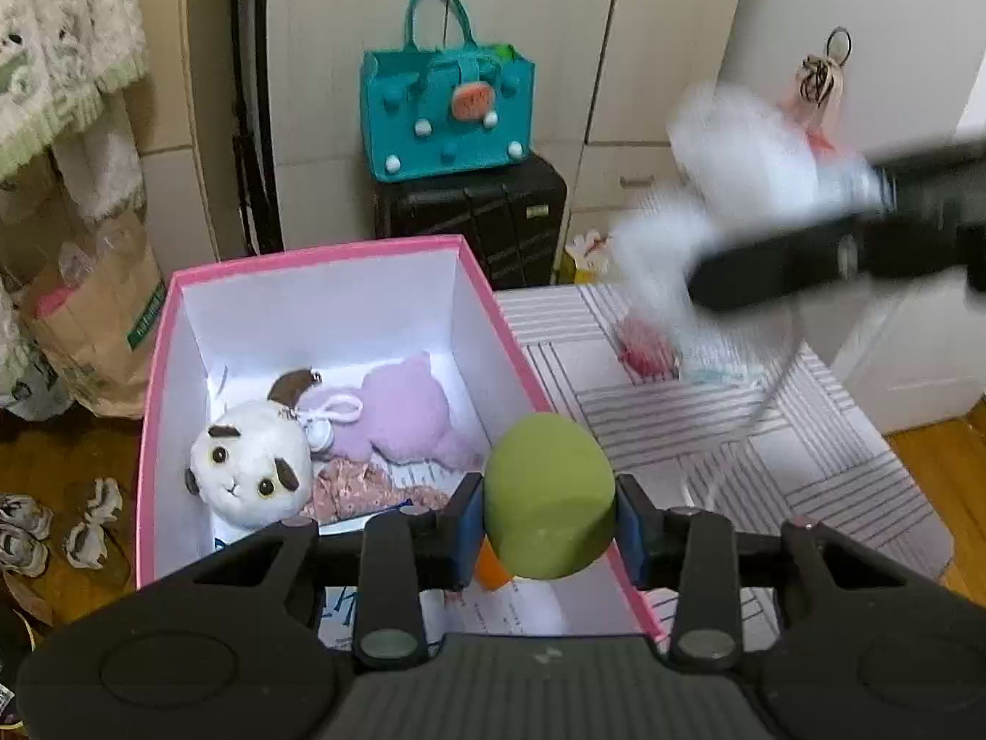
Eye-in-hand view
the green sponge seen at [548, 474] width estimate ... 0.03 m
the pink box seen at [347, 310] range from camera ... 0.36 m
